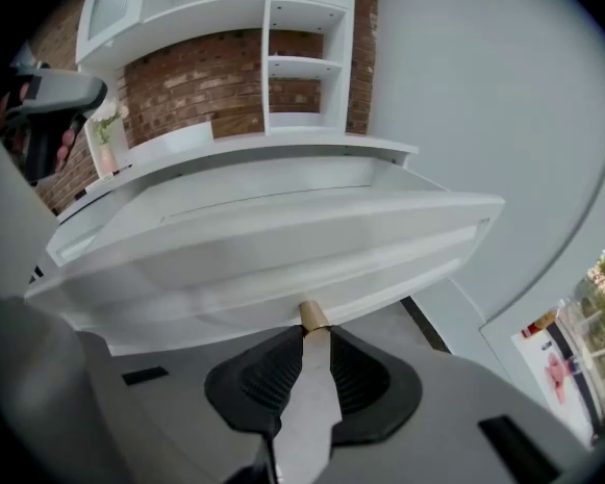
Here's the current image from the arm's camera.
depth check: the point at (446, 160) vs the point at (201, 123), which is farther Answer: the point at (201, 123)
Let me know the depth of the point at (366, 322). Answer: 71.6 cm
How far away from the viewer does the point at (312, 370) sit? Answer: 55.7 cm
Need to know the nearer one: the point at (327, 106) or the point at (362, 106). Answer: the point at (327, 106)
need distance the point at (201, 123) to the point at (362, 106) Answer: 85.4 cm
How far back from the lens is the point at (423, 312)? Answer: 64.3 cm
